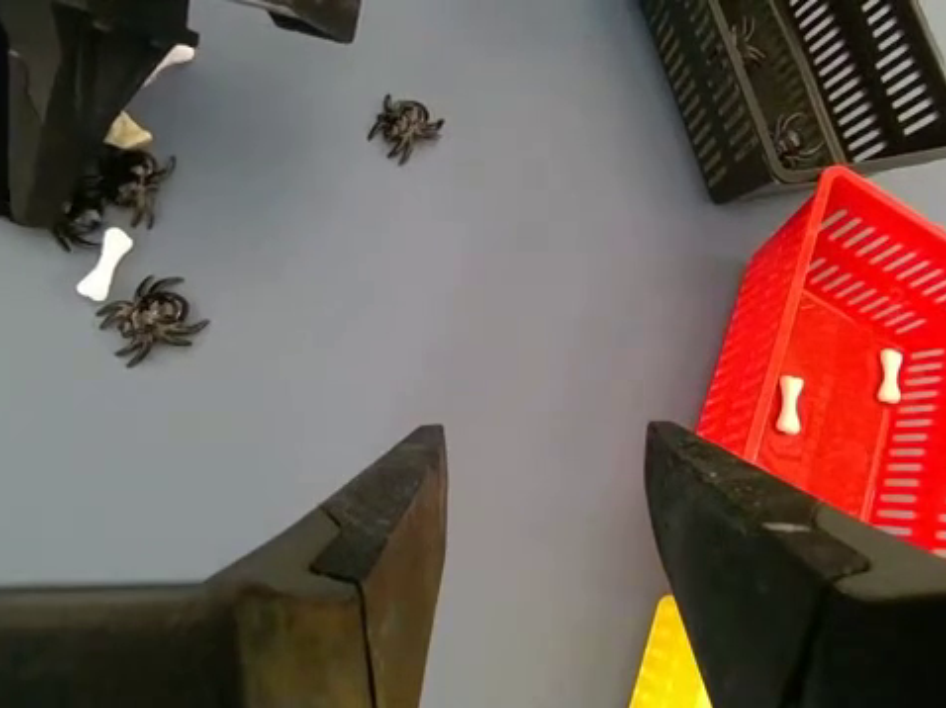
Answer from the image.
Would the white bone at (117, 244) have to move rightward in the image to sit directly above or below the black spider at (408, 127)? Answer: yes
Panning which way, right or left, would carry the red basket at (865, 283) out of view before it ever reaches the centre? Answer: left
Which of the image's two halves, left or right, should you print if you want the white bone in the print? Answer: left
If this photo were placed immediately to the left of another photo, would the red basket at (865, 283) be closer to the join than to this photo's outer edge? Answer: yes
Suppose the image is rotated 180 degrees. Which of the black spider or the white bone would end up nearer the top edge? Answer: the white bone
